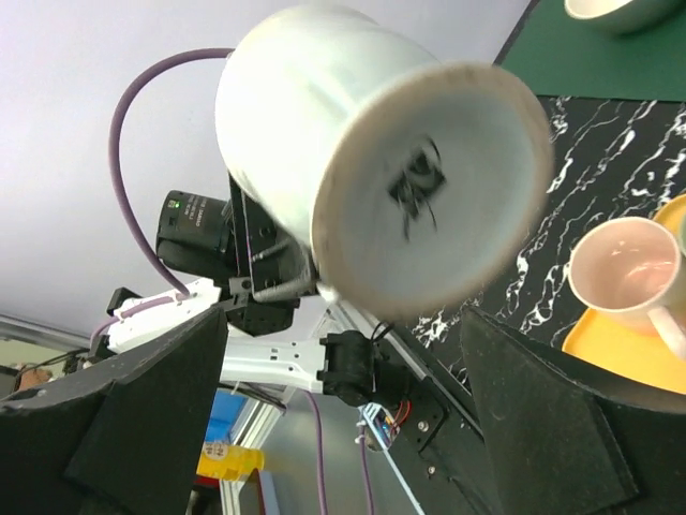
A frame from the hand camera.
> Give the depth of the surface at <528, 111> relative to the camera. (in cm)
10.7 centimeters
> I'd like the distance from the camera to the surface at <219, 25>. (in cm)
63.7 centimeters
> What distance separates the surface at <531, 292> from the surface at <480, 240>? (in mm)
436 millimeters
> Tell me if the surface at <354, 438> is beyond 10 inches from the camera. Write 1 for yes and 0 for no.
1
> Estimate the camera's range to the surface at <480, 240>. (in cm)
12.7 centimeters
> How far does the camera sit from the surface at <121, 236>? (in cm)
70.1 centimeters
